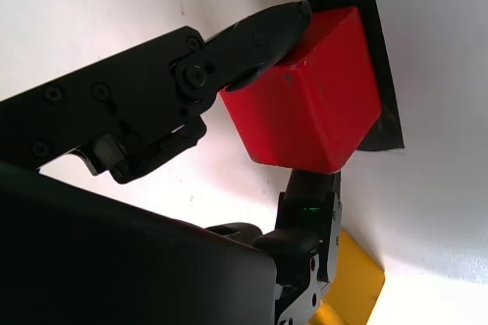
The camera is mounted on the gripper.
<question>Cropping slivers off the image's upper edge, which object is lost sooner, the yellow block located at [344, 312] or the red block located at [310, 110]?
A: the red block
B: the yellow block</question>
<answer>A</answer>
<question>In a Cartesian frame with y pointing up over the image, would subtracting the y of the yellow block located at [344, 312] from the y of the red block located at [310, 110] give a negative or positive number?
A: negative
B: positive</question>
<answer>B</answer>
